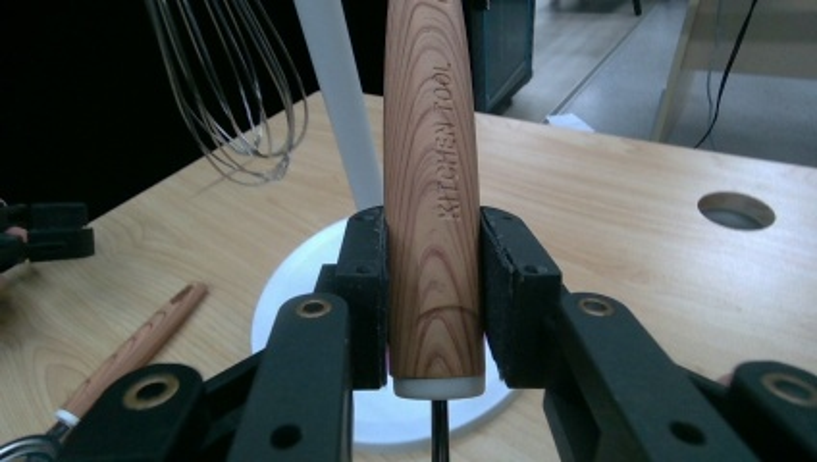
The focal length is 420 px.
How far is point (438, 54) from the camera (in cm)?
10.2
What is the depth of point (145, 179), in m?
1.16
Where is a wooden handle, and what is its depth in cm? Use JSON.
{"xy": [430, 137], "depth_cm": 9.6}
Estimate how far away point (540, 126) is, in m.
0.47
